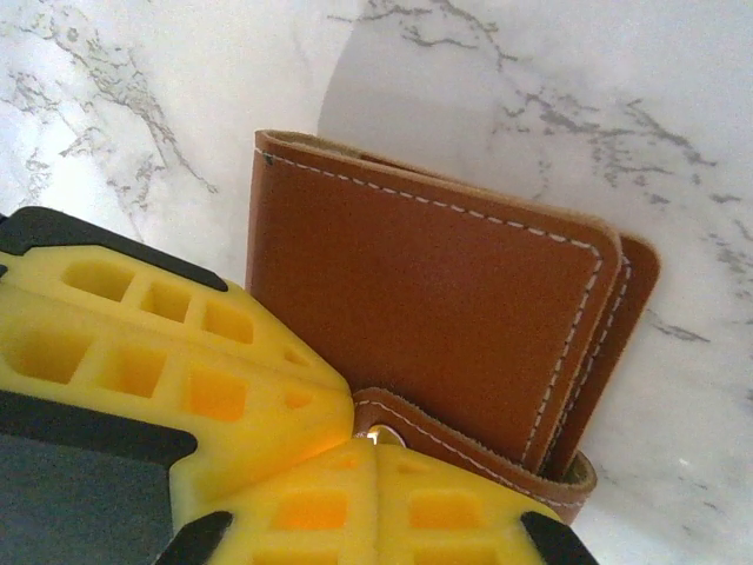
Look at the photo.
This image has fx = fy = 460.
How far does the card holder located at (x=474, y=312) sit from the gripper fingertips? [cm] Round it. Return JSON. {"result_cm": 4}
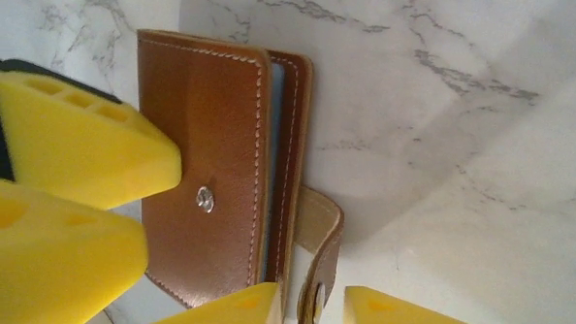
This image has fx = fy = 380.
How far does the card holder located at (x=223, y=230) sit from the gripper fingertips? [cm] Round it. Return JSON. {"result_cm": 5}
